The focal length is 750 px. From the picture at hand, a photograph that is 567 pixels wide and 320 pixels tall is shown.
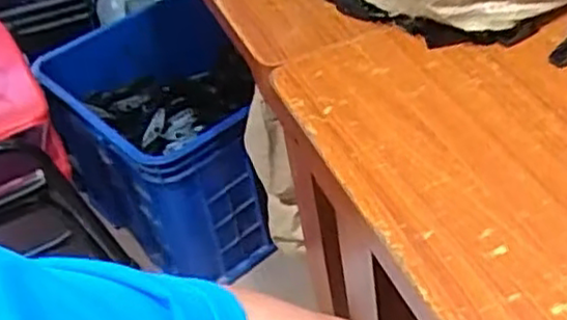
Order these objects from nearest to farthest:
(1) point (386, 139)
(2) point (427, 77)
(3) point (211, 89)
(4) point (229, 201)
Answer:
1. (1) point (386, 139)
2. (2) point (427, 77)
3. (4) point (229, 201)
4. (3) point (211, 89)

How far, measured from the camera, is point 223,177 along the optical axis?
1.14 m

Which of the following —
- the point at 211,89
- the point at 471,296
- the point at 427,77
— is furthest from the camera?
the point at 211,89

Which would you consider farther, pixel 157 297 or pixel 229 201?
pixel 229 201

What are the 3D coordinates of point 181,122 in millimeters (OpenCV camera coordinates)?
(-173, -65, 1292)

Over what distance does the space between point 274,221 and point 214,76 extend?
17.02 inches

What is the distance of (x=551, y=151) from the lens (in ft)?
1.78

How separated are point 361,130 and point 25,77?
25.86 inches

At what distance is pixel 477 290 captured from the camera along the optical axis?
459mm

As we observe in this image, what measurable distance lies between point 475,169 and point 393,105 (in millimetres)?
100

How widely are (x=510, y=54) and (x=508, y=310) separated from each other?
279 mm

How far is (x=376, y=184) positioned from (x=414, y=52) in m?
0.16

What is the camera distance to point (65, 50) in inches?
53.98

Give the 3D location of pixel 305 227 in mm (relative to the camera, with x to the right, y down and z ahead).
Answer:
(30, 92, 1032)

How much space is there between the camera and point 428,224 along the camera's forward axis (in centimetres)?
50.5

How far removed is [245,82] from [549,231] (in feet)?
3.19

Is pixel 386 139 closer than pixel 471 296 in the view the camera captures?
No

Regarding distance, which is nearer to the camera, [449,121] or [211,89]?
[449,121]

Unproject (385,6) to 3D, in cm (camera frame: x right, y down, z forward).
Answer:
(9.3, -14.0, 68.1)

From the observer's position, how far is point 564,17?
663 mm

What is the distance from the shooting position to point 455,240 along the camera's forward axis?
1.614 feet

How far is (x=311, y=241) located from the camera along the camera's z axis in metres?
1.06

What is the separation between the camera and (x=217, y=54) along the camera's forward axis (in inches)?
53.83
